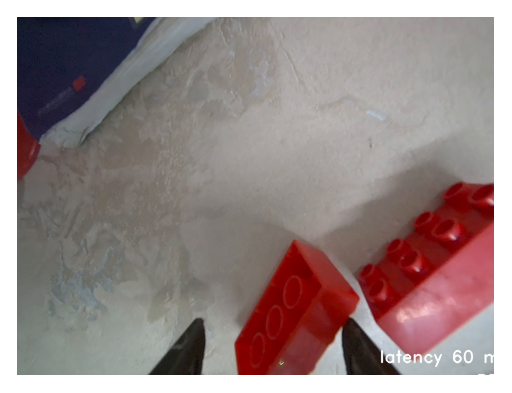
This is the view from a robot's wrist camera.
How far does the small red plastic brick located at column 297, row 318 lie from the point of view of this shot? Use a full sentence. From where the picture was taken, the small red plastic brick located at column 297, row 318 is about 8.6 centimeters away.
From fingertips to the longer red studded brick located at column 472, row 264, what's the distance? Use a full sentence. The Euclidean distance from the gripper fingertips to the longer red studded brick located at column 472, row 264 is 7.8 centimeters.
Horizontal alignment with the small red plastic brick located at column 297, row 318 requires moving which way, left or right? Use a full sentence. In the photo, the small red plastic brick located at column 297, row 318 is found to the right of the gripper.
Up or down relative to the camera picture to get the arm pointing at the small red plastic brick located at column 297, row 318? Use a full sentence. In the camera picture, the vertical way to aim at the small red plastic brick located at column 297, row 318 is up.
